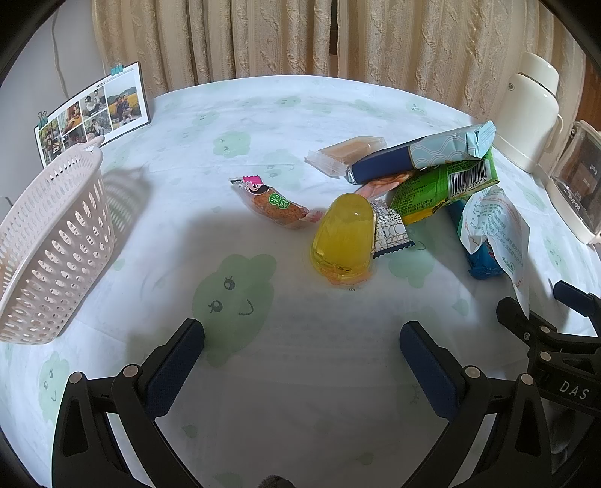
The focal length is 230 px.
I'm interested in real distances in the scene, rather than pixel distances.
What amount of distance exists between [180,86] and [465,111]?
113.4cm

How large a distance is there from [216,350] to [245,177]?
0.124m

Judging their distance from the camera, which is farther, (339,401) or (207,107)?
(207,107)

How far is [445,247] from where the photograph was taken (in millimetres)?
145

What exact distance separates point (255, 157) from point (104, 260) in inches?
6.41

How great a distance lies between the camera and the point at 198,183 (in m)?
0.186

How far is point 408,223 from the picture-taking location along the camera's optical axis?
0.448ft

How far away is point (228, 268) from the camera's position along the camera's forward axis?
133mm

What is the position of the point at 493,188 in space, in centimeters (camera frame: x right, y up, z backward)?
(13.5, 4.7, -11.6)

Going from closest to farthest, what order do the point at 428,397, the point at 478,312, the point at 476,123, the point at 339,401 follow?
the point at 428,397, the point at 339,401, the point at 478,312, the point at 476,123

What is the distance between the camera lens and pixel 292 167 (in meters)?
0.196

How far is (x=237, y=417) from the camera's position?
3.34 inches

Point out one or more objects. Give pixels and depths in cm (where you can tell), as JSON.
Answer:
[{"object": "table", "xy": [301, 394], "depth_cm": 9.3}, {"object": "blue-and-teal pack", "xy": [421, 156], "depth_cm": 12.0}, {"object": "small orange snack packet", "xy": [274, 203], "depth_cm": 14.6}, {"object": "patterned wrapper", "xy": [389, 229], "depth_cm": 13.6}, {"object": "clear-wrapped cake", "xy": [346, 154]}, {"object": "yellow jelly cup", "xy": [344, 238], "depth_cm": 11.3}]

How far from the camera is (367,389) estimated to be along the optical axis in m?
0.094

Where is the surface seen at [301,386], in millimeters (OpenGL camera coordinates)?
(0, -61, -96)

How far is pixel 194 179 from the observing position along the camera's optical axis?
0.190m

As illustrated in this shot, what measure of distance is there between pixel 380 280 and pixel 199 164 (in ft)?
0.650

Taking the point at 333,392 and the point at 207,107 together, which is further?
the point at 207,107
